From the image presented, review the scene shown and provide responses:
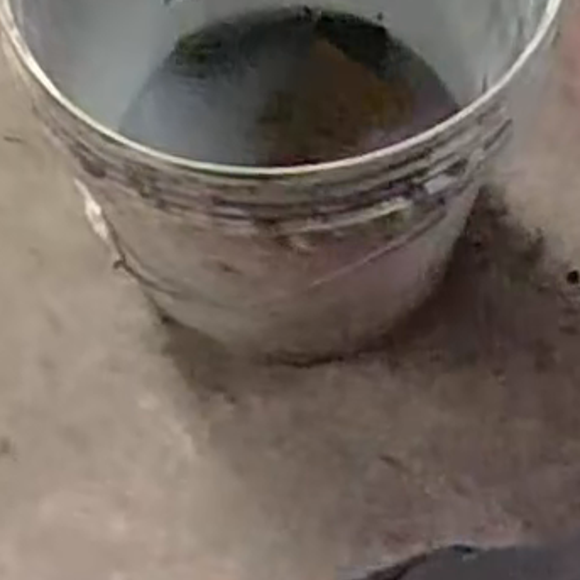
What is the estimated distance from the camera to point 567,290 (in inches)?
33.14

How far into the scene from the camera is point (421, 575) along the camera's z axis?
0.507 meters

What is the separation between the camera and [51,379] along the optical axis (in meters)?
0.818

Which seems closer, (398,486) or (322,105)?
(398,486)

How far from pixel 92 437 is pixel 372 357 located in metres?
0.203

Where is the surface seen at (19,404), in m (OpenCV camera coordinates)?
(-0.191, 0.080, 0.813)

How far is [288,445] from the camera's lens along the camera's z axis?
78.3 centimetres

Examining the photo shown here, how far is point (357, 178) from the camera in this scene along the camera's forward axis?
52.4cm

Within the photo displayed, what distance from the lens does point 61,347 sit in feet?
2.715

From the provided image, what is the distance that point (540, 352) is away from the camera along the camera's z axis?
2.672 ft

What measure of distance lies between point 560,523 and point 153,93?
43.0 centimetres

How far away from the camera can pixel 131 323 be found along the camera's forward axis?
32.51 inches

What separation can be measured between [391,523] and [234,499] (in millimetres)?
105

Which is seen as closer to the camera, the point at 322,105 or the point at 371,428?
the point at 371,428

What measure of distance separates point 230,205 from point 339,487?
29.1 centimetres

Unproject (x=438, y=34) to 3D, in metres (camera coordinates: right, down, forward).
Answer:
(0.111, -0.190, 0.830)

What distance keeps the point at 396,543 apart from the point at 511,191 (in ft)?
0.922

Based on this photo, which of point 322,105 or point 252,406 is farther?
point 322,105

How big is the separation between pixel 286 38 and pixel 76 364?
295 mm

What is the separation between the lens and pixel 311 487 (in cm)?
76.6

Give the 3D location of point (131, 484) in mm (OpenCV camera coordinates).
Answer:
(-107, 130, 782)
